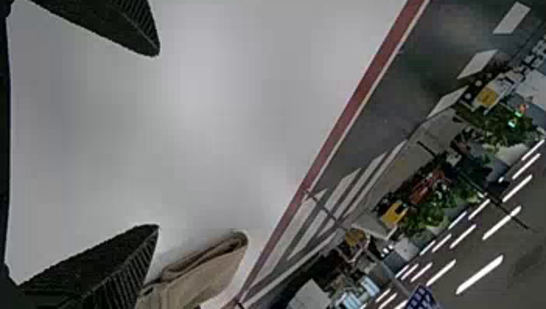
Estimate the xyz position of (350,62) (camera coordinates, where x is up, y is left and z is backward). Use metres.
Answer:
(0.150, -0.127, -0.536)

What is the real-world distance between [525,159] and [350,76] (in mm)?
10673

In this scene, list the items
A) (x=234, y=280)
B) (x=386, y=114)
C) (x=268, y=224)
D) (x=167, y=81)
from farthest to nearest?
(x=386, y=114)
(x=234, y=280)
(x=268, y=224)
(x=167, y=81)

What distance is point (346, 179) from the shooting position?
16.039 feet

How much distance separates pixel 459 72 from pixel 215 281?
5.833 metres

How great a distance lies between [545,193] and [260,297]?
607.3cm

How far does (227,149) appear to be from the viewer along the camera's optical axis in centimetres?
46.6

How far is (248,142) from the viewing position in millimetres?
488

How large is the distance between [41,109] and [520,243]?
7.226m

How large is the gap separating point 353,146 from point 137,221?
371.4 cm

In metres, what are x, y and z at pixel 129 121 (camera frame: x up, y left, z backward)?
(0.030, 0.130, -0.313)

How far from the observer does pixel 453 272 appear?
7382 mm

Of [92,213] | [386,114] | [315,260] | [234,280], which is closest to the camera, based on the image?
[92,213]

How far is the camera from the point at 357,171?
501.5cm

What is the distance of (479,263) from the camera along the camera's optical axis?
6.500m

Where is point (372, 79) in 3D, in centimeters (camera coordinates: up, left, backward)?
(66.9, -89.1, -293.7)

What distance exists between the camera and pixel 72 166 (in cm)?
30.4

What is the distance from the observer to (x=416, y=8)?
8.350 ft

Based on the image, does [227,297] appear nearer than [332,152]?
Yes

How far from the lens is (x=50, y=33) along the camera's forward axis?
217 mm

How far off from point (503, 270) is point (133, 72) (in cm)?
677.7

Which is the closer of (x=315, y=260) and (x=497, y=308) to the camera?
(x=497, y=308)

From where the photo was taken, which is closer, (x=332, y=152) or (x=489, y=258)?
(x=332, y=152)
